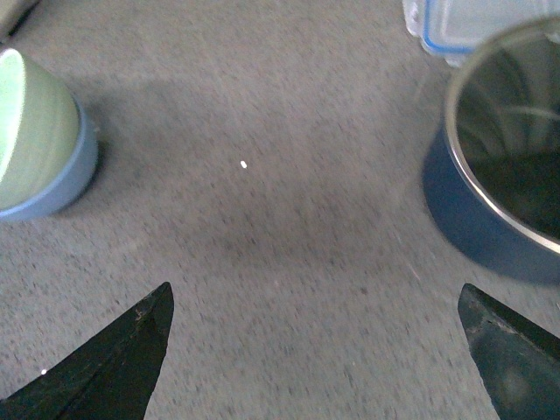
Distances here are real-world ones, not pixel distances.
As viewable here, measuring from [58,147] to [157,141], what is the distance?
96mm

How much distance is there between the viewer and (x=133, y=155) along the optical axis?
351 millimetres

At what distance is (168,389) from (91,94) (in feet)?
1.067

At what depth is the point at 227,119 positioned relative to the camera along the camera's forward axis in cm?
35.2

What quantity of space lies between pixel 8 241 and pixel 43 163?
124 millimetres

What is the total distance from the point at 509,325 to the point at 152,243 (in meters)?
0.285

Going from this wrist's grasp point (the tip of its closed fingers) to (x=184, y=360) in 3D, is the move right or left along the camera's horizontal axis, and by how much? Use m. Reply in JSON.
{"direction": "left", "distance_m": 0.083}

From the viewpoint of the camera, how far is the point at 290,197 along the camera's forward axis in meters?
0.309

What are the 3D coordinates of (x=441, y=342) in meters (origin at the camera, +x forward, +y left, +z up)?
(0.249, -0.116, -0.092)

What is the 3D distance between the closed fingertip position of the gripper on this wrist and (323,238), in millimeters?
193

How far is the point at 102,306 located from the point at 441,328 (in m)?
0.273

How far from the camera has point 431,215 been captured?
285 mm

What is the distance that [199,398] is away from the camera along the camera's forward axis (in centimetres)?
25.9

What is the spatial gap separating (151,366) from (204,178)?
0.842ft

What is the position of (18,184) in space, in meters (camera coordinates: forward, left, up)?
(0.258, 0.196, 0.023)

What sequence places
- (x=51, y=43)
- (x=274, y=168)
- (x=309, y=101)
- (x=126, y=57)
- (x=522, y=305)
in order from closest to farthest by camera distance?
(x=522, y=305)
(x=274, y=168)
(x=309, y=101)
(x=126, y=57)
(x=51, y=43)

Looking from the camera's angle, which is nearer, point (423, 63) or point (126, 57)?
point (423, 63)

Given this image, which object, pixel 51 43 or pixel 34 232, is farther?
pixel 51 43

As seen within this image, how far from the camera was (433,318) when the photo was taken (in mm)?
256

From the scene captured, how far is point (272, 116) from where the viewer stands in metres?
0.345

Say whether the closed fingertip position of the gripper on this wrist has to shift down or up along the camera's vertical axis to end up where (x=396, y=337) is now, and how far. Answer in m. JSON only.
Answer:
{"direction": "down", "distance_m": 0.068}

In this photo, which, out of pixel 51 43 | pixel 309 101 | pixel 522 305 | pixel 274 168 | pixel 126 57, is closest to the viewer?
pixel 522 305

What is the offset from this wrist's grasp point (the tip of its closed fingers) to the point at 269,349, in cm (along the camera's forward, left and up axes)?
(16.4, 1.6, -8.0)

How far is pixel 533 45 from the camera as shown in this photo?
0.732 feet

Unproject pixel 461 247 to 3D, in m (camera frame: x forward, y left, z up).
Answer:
(0.260, -0.136, -0.025)

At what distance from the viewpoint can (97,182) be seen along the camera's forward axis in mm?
345

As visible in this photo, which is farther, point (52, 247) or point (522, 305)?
point (52, 247)
